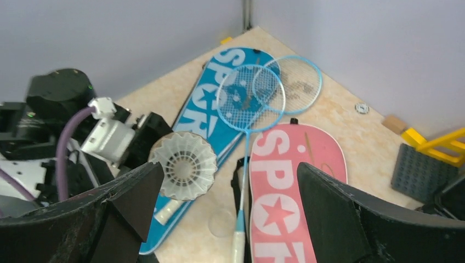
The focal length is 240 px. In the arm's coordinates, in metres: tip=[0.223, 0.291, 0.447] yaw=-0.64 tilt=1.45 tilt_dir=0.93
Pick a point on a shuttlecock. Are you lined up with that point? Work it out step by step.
Shuttlecock: pixel (183, 152)
Going straight down, the gripper lands at: (232, 252)
Offset right in the picture ≈ -0.048 m
Offset up in the picture ≈ 0.056 m
Picture right, in the arm's axes = (cos(yaw), sin(yaw)) = (cos(-0.64), sin(-0.64)) = (0.802, -0.597)
Picture up, in the arm's axes = (-sin(yaw), cos(yaw)) = (0.597, 0.802)
Move = offset right * picture right + offset up * picture up = -0.048 * (0.802, -0.597) + 0.056 * (0.597, 0.802) = (-0.005, 0.074) m
New position = tip + move = (0.223, 0.291) + (-0.005, 0.074) = (0.218, 0.365) m
Distance to move = sqrt((-0.005)^2 + 0.074^2) = 0.074 m
Lined up (within 0.02 m)? 0.074 >= 0.02, so no
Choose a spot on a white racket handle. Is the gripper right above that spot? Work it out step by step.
White racket handle: pixel (171, 206)
Going straight down, the gripper lands at: (232, 252)
Offset right in the picture ≈ -0.139 m
Offset up in the picture ≈ 0.095 m
Picture right, in the arm's axes = (cos(yaw), sin(yaw)) = (cos(-0.64), sin(-0.64)) = (0.802, -0.597)
Picture up, in the arm's axes = (-sin(yaw), cos(yaw)) = (0.597, 0.802)
Move = offset right * picture right + offset up * picture up = -0.139 * (0.802, -0.597) + 0.095 * (0.597, 0.802) = (-0.055, 0.159) m
New position = tip + move = (0.223, 0.291) + (-0.055, 0.159) = (0.168, 0.450) m
Distance to move = sqrt((-0.055)^2 + 0.159^2) = 0.168 m
Lined up (within 0.02 m)? 0.168 >= 0.02, so no
